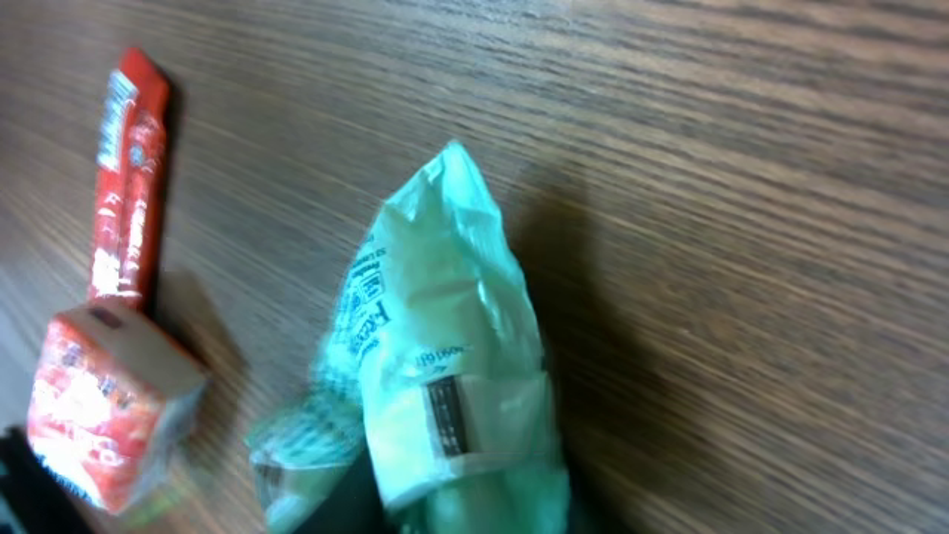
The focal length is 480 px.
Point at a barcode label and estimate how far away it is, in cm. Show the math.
Position in the image: (123, 91)
Endpoints: (103, 167), (125, 76)
Size in pixels = sqrt((125 - 103)^2 + (167 - 76)^2) = 94 px
Real size: about 3.5 cm
Distance from the camera = focal length * real size / size in pixels = 480 * 3.5 / 94 = 17.9 cm
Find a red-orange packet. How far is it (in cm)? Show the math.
Position in the image: (129, 160)
Endpoints: (121, 299), (138, 50)
Size in pixels = sqrt((138 - 121)^2 + (299 - 50)^2) = 250 px
Real size: about 9.6 cm
Distance from the camera = focal length * real size / size in pixels = 480 * 9.6 / 250 = 18.4 cm
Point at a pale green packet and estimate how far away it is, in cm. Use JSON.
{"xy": [433, 384], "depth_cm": 6.6}
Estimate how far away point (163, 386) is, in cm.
17.0
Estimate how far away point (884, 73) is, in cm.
6.4
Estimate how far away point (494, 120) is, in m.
0.10
